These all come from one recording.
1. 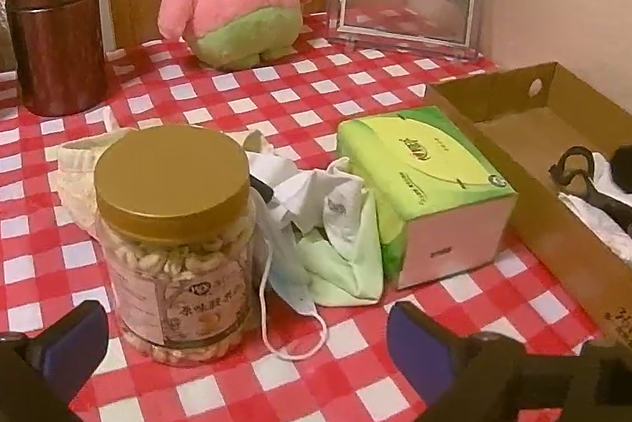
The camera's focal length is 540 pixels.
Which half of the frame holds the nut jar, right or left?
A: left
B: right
A
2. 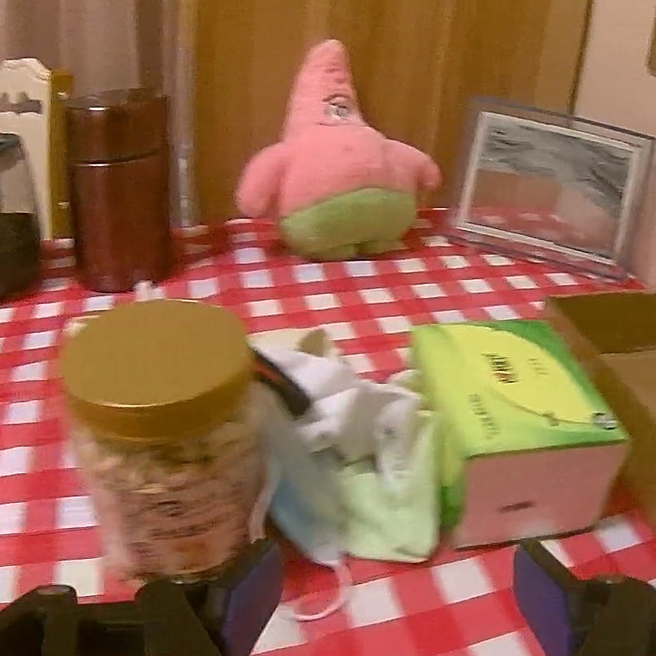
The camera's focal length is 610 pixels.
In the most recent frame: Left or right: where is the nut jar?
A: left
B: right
A
